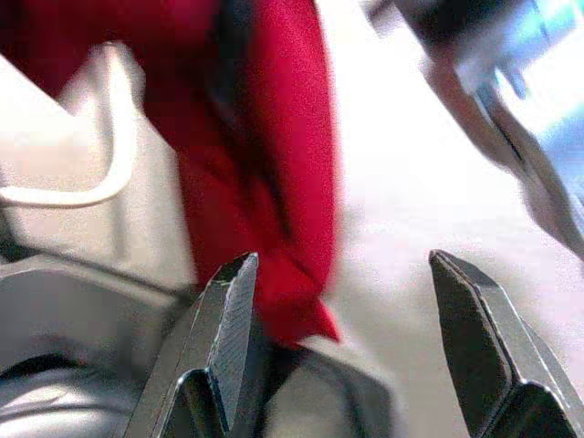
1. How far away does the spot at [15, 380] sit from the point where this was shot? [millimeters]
331 millimeters
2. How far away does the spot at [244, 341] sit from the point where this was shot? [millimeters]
92 millimeters
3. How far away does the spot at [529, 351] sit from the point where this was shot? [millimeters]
69 millimeters
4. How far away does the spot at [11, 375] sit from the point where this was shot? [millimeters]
328 millimeters
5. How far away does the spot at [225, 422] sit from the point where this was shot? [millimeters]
75 millimeters
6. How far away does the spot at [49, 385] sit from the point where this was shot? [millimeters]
339 millimeters
